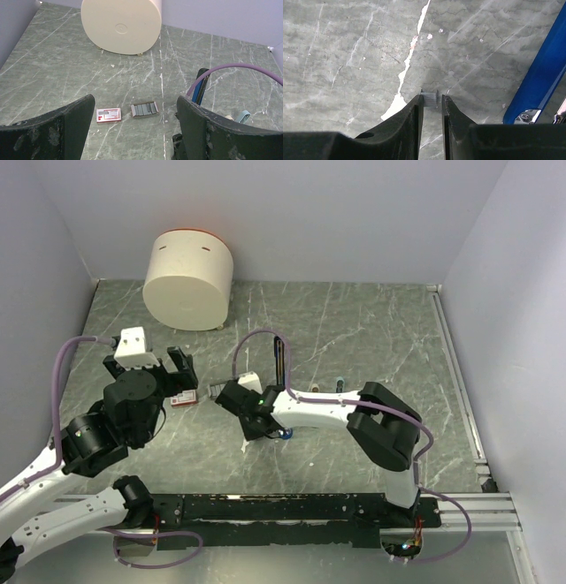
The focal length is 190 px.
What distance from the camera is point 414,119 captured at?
0.385 feet

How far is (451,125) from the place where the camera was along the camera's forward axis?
85mm

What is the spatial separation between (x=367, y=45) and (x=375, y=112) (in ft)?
0.193

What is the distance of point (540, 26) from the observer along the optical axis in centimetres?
12.3

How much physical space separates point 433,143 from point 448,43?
0.314 feet

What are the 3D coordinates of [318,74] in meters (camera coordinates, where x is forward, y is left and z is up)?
(0.159, 0.083, 0.005)

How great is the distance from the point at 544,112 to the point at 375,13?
0.137 meters

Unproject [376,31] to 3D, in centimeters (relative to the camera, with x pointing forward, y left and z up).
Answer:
(13.8, 3.3, 3.4)

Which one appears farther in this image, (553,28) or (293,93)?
(293,93)

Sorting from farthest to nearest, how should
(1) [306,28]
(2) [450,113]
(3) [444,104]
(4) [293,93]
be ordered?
(4) [293,93] → (1) [306,28] → (3) [444,104] → (2) [450,113]

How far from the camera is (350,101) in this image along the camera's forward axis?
6.59 inches

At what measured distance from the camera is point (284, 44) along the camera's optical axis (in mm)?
150

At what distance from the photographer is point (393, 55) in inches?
5.68

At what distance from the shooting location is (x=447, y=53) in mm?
139

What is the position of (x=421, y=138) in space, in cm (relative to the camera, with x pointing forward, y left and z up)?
(17.7, 0.2, -5.3)

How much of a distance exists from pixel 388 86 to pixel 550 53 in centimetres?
12.1

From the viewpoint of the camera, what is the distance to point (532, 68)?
0.134 metres

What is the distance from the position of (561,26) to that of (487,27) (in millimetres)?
46

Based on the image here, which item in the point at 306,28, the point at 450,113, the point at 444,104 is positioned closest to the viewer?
the point at 450,113

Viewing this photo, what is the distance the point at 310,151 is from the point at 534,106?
0.480 ft

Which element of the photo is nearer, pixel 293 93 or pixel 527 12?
pixel 527 12

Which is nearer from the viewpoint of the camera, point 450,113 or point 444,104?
point 450,113

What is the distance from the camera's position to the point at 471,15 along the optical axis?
0.412ft
